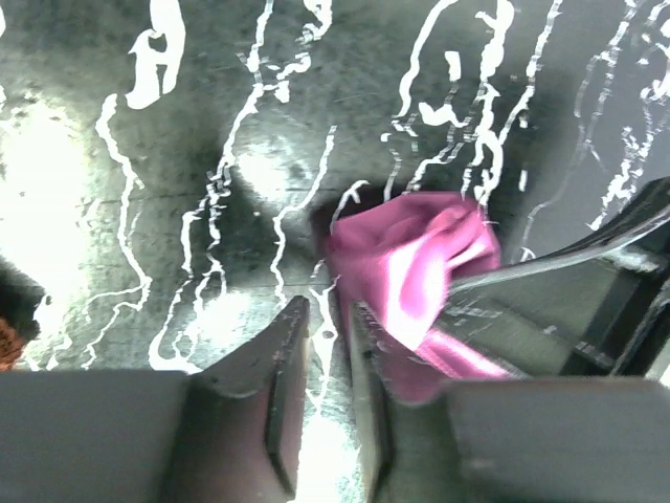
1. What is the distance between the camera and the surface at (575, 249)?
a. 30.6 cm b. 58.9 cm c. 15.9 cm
c
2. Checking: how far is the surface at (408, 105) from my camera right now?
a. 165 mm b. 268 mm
a
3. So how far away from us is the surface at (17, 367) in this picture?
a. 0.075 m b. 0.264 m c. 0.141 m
c
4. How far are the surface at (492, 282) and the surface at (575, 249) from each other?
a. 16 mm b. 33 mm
b
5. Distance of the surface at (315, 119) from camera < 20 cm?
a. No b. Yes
b
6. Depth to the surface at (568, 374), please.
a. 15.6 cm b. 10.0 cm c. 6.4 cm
a
